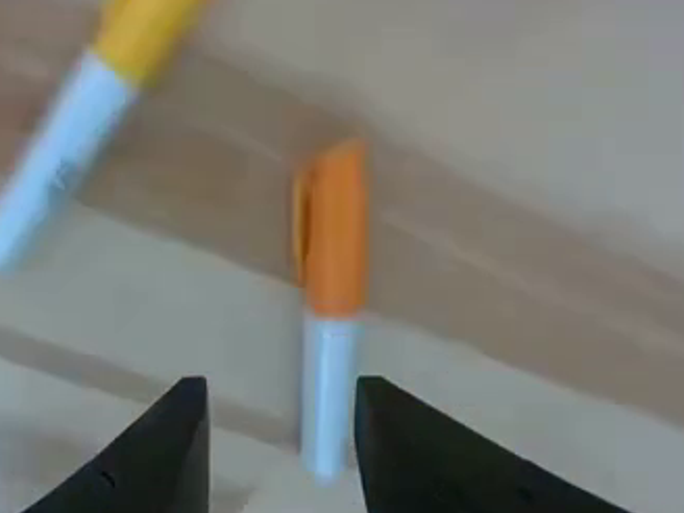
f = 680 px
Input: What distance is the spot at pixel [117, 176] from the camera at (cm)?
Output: Around 13.0 centimeters
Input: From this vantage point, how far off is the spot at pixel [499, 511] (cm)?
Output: Around 6.6 centimeters
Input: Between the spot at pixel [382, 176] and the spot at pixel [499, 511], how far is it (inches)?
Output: Around 3.4 inches
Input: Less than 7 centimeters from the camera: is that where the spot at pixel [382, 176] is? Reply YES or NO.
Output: NO
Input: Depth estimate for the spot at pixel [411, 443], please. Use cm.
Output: Around 8.2 centimeters
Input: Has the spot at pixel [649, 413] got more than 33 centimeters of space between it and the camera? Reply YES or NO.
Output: NO
